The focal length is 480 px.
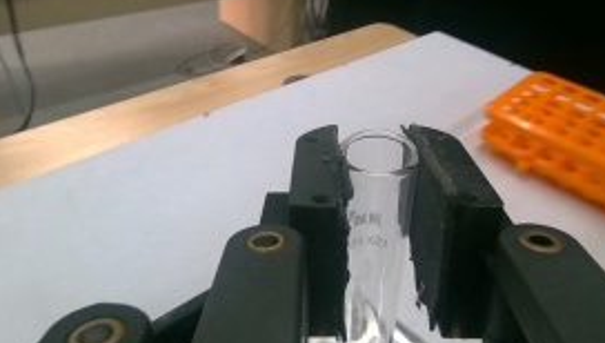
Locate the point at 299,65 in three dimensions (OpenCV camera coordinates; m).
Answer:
(-0.004, -0.136, 0.619)

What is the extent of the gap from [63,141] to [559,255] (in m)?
0.472

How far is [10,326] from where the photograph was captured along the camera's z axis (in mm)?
286

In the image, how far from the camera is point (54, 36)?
6.842 ft

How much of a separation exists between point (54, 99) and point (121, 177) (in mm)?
1499

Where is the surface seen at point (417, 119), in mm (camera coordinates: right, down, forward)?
(121, -55, 500)

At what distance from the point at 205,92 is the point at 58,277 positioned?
0.288 metres

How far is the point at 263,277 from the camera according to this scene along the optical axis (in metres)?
0.066

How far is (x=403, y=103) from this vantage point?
0.524 m

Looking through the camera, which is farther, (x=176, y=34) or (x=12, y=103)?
(x=176, y=34)

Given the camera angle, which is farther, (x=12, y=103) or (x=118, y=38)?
(x=118, y=38)

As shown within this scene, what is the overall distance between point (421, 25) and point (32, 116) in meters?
1.288

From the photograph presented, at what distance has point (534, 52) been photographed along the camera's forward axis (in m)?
1.173

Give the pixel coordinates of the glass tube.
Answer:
(372, 228)

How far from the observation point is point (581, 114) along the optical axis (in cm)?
43.5

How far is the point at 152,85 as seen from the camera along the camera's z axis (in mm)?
1811

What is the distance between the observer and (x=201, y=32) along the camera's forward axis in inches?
87.70

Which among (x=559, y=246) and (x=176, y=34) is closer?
(x=559, y=246)
